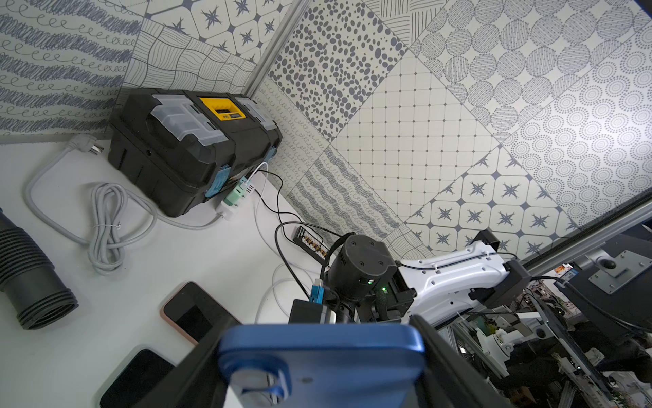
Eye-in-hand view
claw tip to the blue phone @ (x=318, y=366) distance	1.9cm.
